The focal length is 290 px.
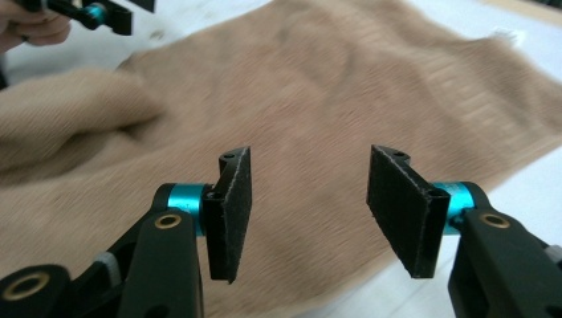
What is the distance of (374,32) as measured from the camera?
1.040 ft

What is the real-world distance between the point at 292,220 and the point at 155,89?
0.20 metres

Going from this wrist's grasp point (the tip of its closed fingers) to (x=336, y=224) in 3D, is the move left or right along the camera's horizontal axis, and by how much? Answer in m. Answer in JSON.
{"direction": "right", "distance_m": 0.026}

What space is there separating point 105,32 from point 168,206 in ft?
1.32

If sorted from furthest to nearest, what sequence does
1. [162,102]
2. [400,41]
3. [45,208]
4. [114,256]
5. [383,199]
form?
1. [400,41]
2. [162,102]
3. [45,208]
4. [383,199]
5. [114,256]

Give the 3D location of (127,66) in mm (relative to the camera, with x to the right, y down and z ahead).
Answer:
(-167, -100, 313)

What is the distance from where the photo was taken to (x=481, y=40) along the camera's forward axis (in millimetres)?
271

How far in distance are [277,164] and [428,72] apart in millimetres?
157

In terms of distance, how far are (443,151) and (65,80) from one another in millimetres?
285

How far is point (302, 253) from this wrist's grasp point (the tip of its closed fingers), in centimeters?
8.0

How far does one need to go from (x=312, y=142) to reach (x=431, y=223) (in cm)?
15.3

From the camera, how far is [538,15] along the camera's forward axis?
31.3 centimetres

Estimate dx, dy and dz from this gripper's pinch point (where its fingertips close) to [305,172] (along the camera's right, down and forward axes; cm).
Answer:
(0.9, 0.4, 9.6)

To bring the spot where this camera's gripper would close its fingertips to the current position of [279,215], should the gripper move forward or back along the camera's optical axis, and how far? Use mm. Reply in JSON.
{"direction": "forward", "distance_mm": 78}

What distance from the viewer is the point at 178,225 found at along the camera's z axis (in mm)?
66

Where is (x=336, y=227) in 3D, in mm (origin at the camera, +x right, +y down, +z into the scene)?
(35, 44, 183)

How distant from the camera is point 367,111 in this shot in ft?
0.73

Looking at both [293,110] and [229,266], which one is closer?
[229,266]

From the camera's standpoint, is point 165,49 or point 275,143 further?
point 165,49

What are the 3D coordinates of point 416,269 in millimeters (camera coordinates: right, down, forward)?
(36, 29, 75)

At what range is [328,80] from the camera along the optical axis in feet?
0.83

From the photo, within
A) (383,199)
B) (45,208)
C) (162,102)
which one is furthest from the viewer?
(162,102)

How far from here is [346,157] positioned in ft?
0.69

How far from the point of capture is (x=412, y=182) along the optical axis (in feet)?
0.25

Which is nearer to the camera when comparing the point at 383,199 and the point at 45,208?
the point at 383,199

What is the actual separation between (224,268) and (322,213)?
0.396 ft

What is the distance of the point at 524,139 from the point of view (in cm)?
21.1
